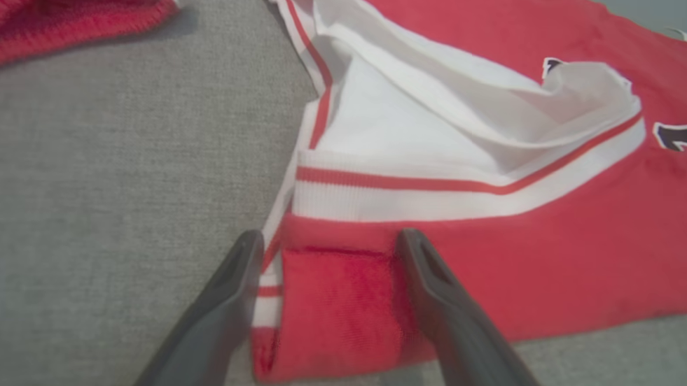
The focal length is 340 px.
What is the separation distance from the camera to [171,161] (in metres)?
0.11

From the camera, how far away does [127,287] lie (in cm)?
8.8

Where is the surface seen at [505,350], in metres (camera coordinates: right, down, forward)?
(0.032, 0.031, 0.065)

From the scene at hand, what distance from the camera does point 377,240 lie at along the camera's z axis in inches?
4.07

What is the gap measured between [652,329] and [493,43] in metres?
0.15

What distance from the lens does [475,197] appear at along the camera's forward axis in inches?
4.65

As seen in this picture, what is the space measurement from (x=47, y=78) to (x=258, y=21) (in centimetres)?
8.5

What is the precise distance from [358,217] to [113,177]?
0.243ft

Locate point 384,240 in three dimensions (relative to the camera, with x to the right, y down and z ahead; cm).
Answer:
(1.3, 1.5, 10.4)

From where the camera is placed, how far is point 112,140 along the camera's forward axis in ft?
0.35

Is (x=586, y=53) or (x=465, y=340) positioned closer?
(x=465, y=340)

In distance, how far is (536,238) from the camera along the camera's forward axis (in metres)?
0.12

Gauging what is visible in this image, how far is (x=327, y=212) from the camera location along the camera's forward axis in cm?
9.7

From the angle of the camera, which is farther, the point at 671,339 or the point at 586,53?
the point at 586,53

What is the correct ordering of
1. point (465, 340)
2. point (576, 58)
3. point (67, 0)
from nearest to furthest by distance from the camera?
point (465, 340)
point (67, 0)
point (576, 58)

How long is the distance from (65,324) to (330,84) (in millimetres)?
115

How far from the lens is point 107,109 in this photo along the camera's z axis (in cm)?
11.2

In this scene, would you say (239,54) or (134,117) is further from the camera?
(239,54)

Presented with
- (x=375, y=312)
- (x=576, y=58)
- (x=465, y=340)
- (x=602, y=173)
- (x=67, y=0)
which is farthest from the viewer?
(x=576, y=58)

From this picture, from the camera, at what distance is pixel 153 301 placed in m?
0.09

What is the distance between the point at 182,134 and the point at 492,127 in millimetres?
120

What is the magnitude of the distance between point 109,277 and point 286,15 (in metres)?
0.13

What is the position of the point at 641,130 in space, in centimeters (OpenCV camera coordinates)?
(12.9, -2.7, 14.8)
